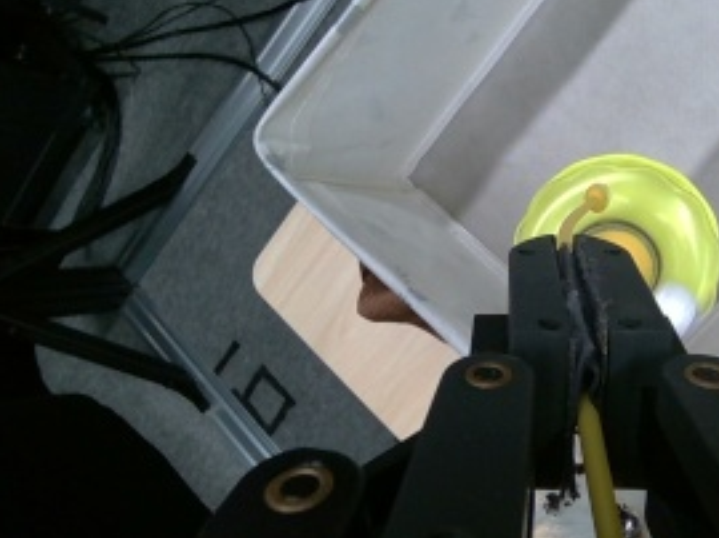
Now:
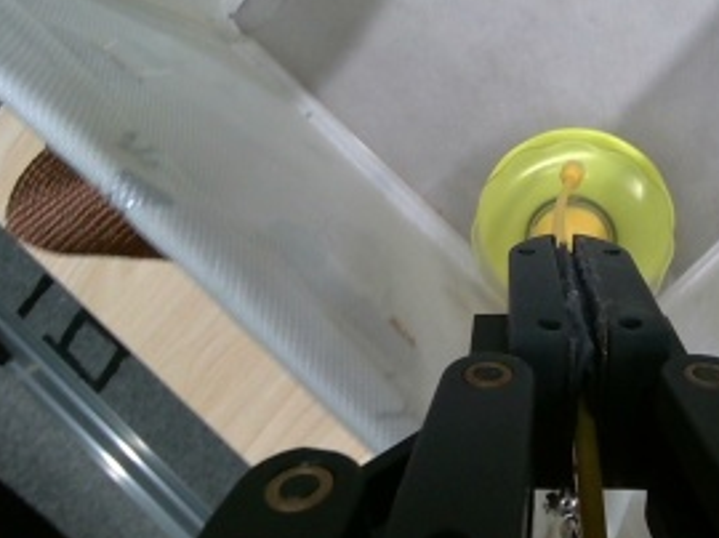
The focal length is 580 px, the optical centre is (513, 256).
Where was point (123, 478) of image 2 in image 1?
hidden
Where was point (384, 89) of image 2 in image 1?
[500, 215]
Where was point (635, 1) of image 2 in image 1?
[653, 154]
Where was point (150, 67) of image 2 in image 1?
[390, 229]
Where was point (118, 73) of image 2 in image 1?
[384, 237]
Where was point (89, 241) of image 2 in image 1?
[386, 315]
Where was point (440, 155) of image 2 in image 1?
hidden
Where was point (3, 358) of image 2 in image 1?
[204, 407]
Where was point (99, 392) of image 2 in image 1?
[271, 435]
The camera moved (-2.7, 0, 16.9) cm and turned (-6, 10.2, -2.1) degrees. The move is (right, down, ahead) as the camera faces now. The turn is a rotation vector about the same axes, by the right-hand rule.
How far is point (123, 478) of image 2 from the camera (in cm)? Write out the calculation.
In image 1: hidden, so can't triangulate
Depth by eye ≈ 106.3 cm
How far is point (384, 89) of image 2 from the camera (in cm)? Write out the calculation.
In image 1: (500, 215)
Lens distortion: small
Without the rotation = (500, 215) rotated by (6, -10.2, 2.1) degrees = (397, 149)
Disparity in y = 149 - 89 = 60 px
Pixels from centre = 149 - 256 = -107 px
Depth = (focal length × move down - pixels from centre × move ahead) / disparity = (580 × 0 - (-107) × 16.9) / 60 = (0 - (-1808.3)) / 60 = 1808.3 / 60 = 30.1 cm
